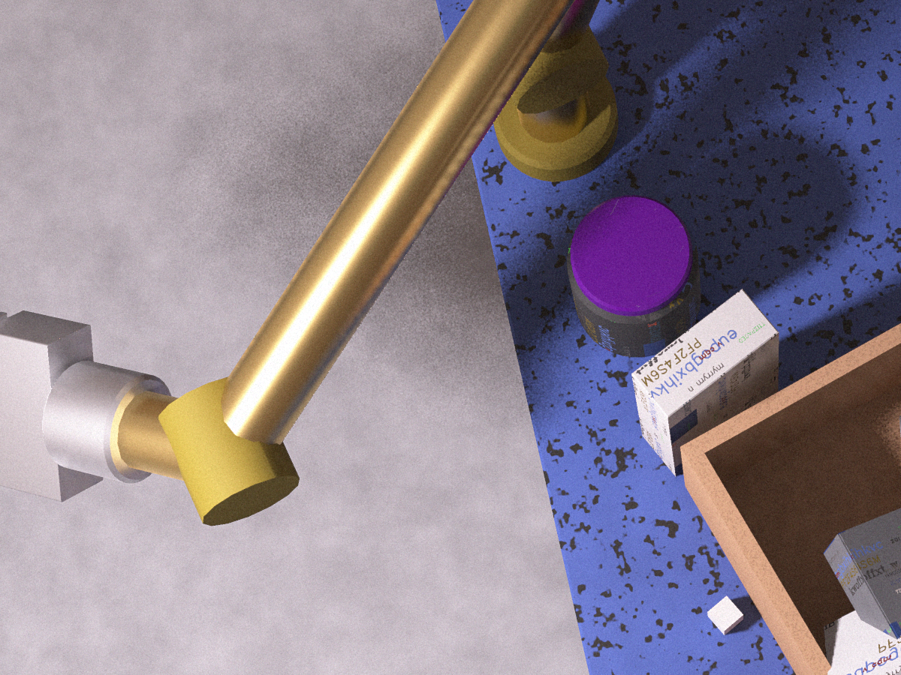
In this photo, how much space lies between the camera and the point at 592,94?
2107 mm

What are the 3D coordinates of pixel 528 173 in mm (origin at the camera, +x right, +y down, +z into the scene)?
(56, -116, 2123)

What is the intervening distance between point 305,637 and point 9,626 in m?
0.285

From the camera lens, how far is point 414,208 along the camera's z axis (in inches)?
71.59

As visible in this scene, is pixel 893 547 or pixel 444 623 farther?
pixel 444 623

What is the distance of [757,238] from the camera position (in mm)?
2104

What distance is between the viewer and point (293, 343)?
6.056 ft

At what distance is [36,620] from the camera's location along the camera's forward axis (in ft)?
9.356

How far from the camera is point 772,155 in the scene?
2.118m

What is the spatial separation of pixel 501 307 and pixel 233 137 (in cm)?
32.1

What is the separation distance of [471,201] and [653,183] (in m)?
0.805

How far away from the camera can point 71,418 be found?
192.0cm

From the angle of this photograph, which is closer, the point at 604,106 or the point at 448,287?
the point at 604,106

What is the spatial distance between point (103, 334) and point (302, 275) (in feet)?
3.622

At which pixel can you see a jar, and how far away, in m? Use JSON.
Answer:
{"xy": [634, 275], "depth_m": 1.987}

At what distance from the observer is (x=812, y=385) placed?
1949mm

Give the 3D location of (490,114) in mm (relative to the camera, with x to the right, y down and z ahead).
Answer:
(24, -135, 1804)

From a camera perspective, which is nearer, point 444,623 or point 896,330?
point 896,330
